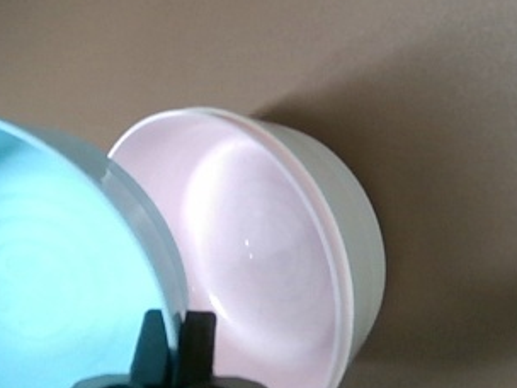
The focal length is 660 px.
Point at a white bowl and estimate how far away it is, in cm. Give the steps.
Location: (357, 213)
Opposite edges: (202, 108), (342, 376)
Size in the image = √((342 − 202)² + (376 − 108)²) = 302 px
Real size ≈ 10.0 cm
Distance from the camera = focal length × real size / size in the image = 660 × 10.0 / 302 = 21.9 cm
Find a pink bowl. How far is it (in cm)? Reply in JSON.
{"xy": [266, 245], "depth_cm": 27.7}
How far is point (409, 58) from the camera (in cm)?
23.9
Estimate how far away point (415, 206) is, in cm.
24.2
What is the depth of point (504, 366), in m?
0.225
